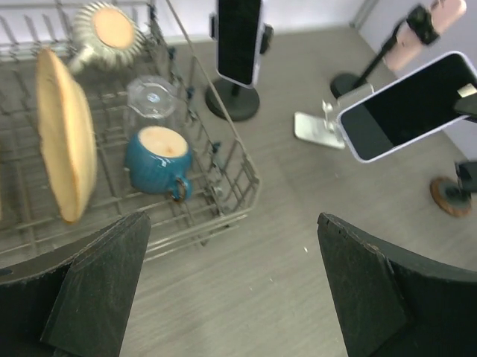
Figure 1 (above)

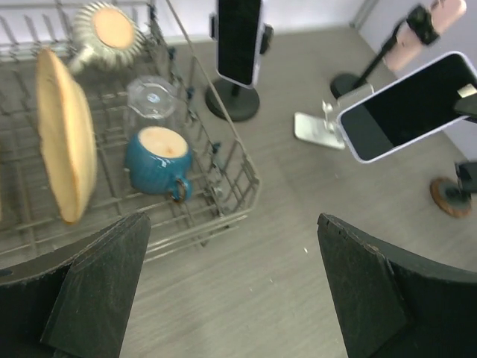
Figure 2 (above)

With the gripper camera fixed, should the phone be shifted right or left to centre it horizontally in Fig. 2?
left

